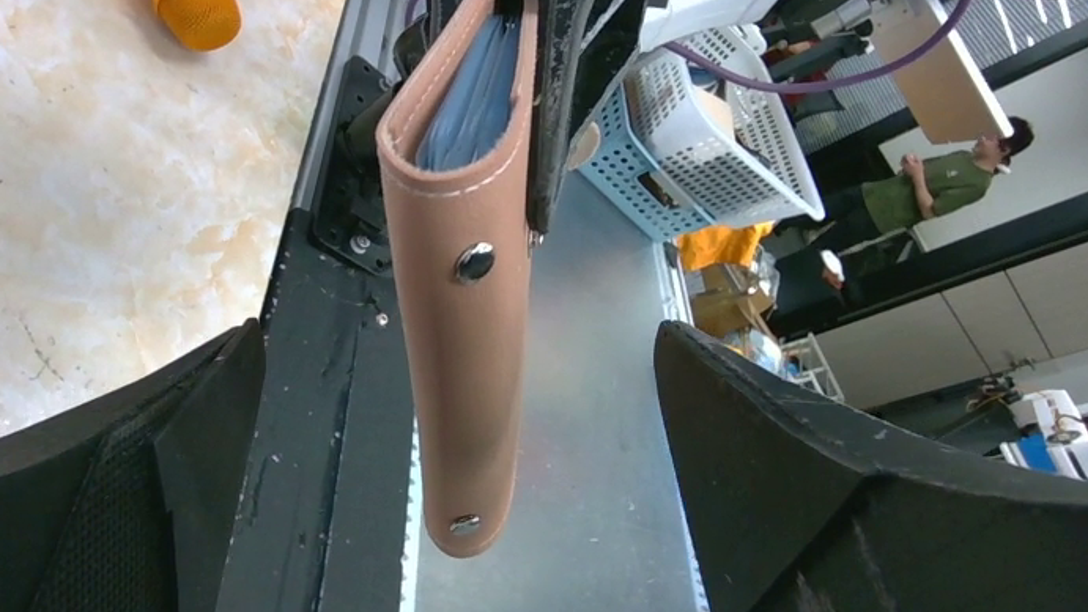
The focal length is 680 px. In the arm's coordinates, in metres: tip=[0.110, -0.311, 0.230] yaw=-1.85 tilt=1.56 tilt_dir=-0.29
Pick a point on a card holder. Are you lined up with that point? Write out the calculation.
Card holder: pixel (454, 128)
Spot straight below the gripper: (71, 548)
Offset right in the image: about -0.040 m, ignoring height (the point only appears right of the landing spot because of the viewpoint)
Offset up in the image: about 0.002 m
Image right, in the arm's axes = (cos(yaw), sin(yaw)) = (cos(-1.85), sin(-1.85)) = (-0.276, -0.961)
Image up, in the arm's axes = (-sin(yaw), cos(yaw)) = (0.961, -0.276)
Move = offset right * image right + offset up * image up = -0.040 * (-0.276, -0.961) + 0.002 * (0.961, -0.276) = (0.013, 0.038) m
Target = tip + move = (0.110, -0.311) + (0.013, 0.038) = (0.123, -0.273) m
Length of the move = sqrt(0.013^2 + 0.038^2) = 0.040 m
Lined up (within 0.02 m)? 0.040 >= 0.02, so no
